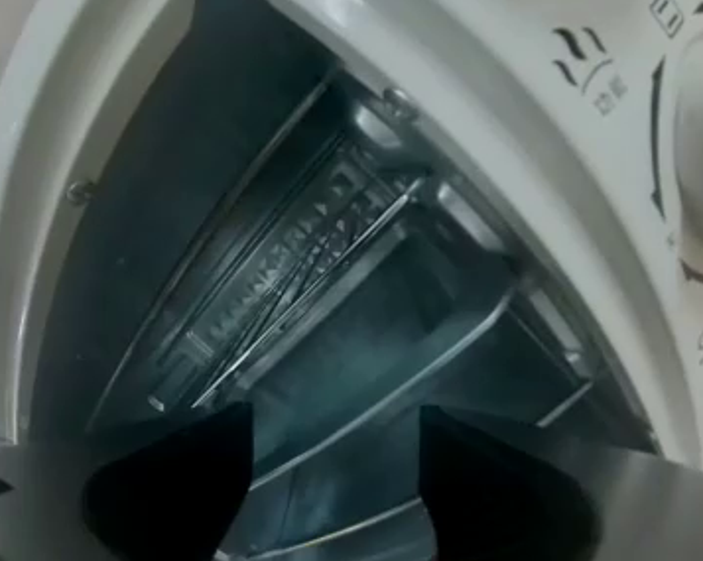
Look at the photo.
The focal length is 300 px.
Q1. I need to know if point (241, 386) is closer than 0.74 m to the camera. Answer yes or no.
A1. Yes

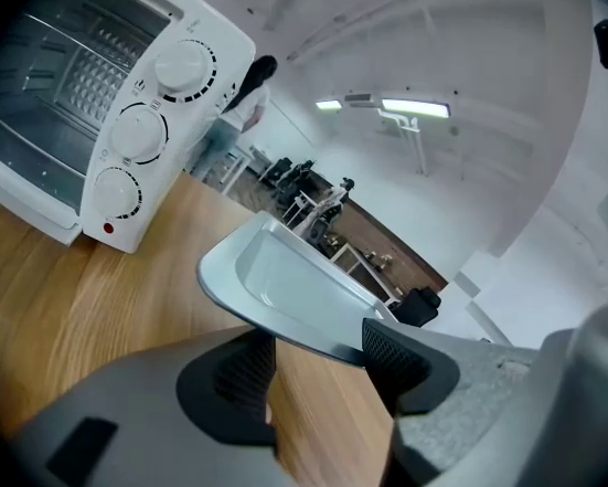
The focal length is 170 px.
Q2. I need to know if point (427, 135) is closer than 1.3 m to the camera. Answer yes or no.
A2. No

